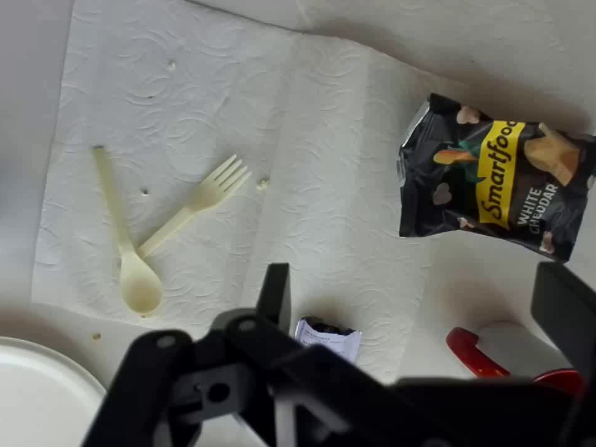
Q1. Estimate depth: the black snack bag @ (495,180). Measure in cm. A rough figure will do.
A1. Around 35 cm.

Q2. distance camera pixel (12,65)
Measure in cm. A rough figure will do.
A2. Pixel (12,65) sits about 38 cm away.

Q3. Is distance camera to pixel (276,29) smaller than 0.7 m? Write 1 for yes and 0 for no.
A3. 1

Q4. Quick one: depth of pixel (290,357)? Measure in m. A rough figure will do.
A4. The depth is 0.10 m.

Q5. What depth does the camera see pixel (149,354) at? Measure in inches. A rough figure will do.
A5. Pixel (149,354) sits about 4 in away.

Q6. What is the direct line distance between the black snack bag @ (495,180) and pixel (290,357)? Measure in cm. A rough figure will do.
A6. ~30 cm

